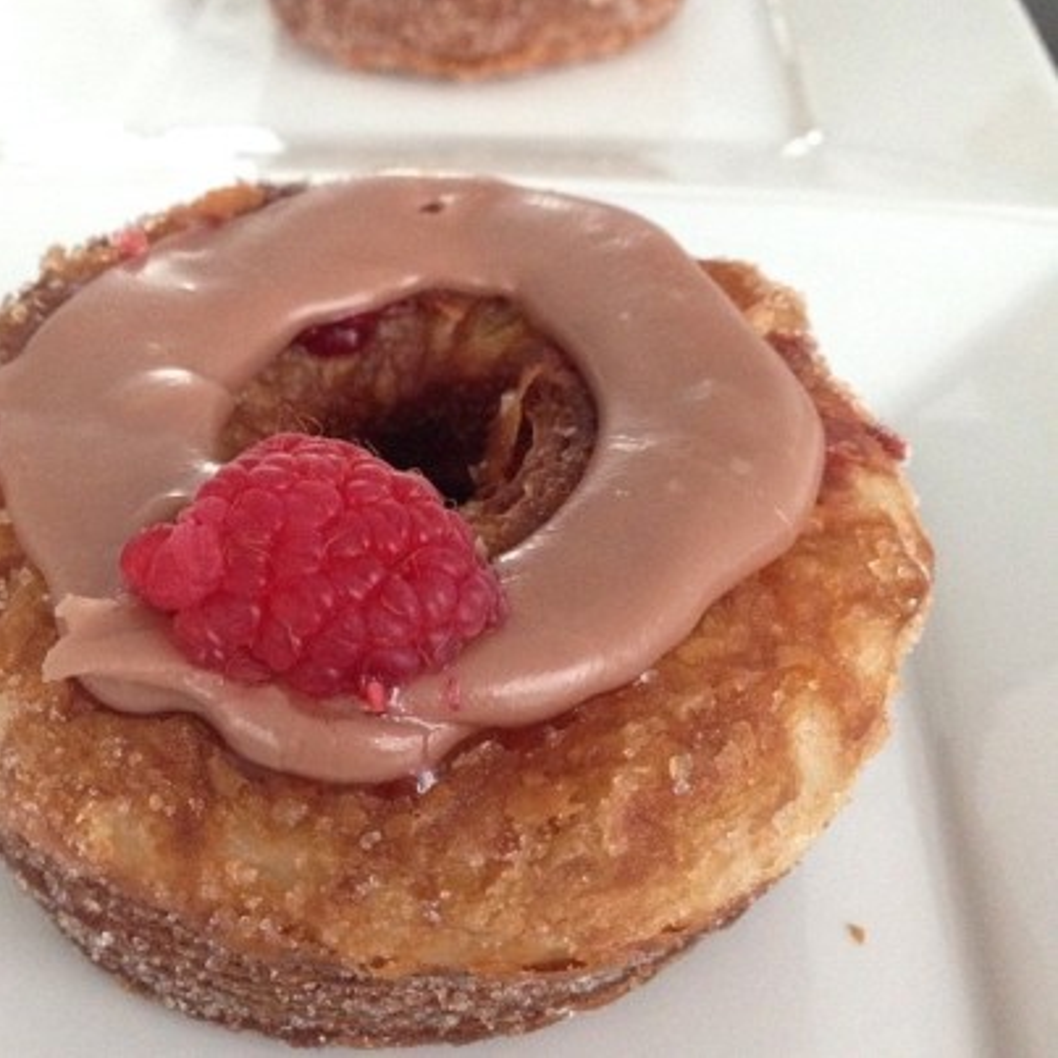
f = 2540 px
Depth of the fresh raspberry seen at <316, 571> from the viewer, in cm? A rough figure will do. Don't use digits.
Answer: Eighteen centimetres.
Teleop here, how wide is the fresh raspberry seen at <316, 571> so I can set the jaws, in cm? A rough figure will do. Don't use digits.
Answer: Two centimetres.
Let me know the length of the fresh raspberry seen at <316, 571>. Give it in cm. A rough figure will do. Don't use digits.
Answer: Three centimetres.
